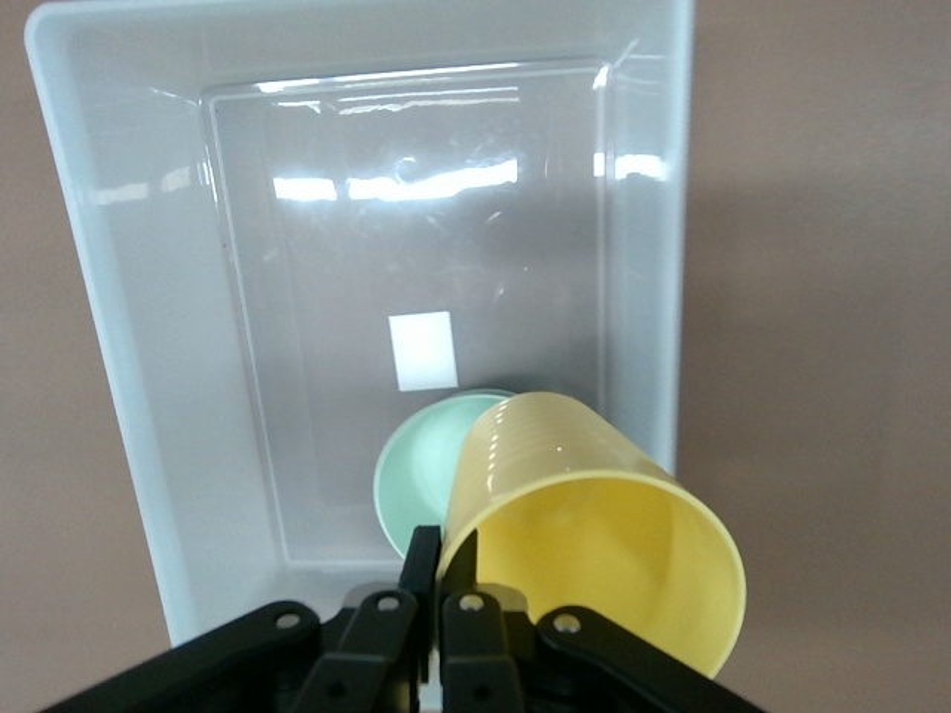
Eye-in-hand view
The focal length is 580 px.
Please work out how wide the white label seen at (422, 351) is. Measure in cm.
About 3.6 centimeters.
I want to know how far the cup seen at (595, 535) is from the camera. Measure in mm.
About 207 millimeters.
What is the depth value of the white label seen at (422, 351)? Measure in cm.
About 34.2 centimeters.
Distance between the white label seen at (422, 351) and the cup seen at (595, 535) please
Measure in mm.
About 169 millimeters.
